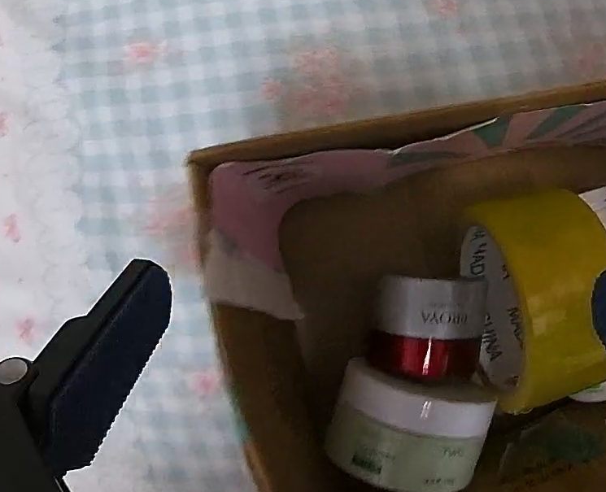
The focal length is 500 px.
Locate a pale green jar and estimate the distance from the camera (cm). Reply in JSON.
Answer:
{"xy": [407, 424], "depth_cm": 17.9}

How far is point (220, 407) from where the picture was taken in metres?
0.241

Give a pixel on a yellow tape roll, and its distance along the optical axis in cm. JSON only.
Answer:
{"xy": [547, 277], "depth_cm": 16.2}

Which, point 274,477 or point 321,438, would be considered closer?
point 274,477

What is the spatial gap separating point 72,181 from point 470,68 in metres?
0.214

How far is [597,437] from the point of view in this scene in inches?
7.70

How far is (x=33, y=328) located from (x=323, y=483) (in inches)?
6.48

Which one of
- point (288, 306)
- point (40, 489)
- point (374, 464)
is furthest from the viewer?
point (288, 306)

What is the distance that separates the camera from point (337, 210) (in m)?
0.233

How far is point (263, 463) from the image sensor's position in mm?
146

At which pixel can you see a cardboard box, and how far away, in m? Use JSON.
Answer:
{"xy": [268, 407], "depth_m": 0.168}

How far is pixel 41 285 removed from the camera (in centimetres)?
24.2

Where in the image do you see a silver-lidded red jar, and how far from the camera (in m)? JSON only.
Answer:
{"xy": [428, 330], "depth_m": 0.189}

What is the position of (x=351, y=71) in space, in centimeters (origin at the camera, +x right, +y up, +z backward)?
(2.3, 8.5, -23.5)

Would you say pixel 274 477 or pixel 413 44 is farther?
pixel 413 44

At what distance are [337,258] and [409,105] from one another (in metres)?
0.082

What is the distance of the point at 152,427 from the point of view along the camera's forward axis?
0.788 ft

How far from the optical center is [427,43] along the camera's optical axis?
233mm

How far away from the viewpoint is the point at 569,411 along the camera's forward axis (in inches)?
8.88

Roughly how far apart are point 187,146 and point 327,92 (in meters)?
0.074

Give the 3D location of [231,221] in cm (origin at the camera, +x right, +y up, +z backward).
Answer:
(-2.3, 0.7, -16.3)
